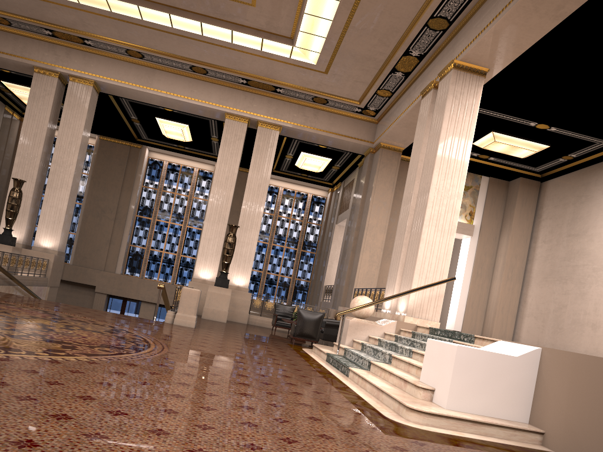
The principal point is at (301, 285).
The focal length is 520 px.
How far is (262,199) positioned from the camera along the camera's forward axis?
53.8ft

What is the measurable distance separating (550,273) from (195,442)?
14947 mm

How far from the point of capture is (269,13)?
39.8ft

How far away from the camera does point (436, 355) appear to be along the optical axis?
5.79 meters

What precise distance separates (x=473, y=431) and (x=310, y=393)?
1.68m

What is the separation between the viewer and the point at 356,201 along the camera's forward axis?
17457 millimetres

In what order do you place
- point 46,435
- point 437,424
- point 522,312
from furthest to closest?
point 522,312 → point 437,424 → point 46,435

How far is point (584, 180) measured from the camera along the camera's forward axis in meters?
14.8

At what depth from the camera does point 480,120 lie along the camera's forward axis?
13506mm

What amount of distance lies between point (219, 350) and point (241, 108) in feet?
34.8

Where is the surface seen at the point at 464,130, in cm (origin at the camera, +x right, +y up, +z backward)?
(331, 315, -1051)

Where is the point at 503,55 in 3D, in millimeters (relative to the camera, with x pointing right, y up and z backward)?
(3879, 4412, -9950)

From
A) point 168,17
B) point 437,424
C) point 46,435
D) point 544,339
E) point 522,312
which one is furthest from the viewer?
point 522,312

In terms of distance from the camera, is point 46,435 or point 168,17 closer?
point 46,435

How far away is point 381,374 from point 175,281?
57.3 ft

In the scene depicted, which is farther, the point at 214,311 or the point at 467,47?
the point at 214,311

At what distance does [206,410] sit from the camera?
389 cm

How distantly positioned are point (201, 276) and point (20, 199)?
17.6ft

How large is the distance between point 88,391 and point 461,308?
1520 centimetres

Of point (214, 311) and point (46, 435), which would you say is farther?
point (214, 311)

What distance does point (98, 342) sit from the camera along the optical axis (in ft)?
20.7

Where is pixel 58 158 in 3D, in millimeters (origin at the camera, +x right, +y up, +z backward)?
(-7309, 3830, -15574)

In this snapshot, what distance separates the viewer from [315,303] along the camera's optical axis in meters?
22.4
